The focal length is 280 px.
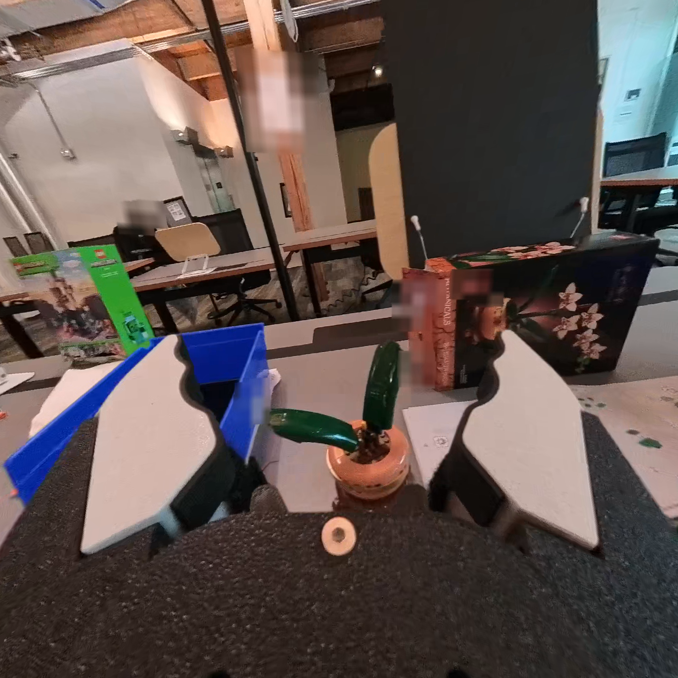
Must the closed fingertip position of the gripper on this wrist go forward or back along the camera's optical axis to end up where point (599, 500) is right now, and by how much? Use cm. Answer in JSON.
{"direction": "back", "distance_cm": 8.6}

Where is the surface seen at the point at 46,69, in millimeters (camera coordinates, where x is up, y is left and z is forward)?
(3200, 3464, 3372)

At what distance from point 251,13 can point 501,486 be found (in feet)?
10.540

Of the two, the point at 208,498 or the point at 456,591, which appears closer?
the point at 456,591

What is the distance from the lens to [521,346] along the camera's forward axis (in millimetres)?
103

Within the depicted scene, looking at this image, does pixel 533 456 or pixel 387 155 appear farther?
pixel 387 155

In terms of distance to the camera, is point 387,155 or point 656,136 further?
point 656,136

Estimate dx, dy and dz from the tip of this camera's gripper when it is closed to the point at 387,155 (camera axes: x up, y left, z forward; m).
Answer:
(0.269, -0.074, 0.287)

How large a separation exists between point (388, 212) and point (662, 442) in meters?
0.440

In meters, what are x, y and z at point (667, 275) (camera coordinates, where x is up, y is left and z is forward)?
(0.154, -0.801, 0.694)

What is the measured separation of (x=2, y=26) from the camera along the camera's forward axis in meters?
2.395

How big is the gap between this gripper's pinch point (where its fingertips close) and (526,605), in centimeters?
11.6

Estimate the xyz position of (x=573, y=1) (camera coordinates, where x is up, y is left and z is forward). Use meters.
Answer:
(0.455, -0.317, 0.384)

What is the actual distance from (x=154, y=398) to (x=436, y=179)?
48.3 centimetres

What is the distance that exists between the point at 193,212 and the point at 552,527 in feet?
17.748

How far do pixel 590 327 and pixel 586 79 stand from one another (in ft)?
1.151

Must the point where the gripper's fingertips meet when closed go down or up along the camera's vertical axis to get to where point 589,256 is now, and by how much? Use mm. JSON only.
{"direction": "up", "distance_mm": 91}

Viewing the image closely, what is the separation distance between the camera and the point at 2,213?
4.050 meters

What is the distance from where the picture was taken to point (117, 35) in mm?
3315

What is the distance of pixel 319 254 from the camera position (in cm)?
191.9

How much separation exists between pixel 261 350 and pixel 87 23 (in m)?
5.133

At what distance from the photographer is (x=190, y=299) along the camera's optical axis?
2.740 m

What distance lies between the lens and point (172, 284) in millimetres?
1802

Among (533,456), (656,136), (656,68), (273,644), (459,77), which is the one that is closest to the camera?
(273,644)

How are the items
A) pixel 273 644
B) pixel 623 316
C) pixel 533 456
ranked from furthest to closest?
pixel 623 316 → pixel 533 456 → pixel 273 644

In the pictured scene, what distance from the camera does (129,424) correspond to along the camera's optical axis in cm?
7.6

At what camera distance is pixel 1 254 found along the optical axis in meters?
4.086
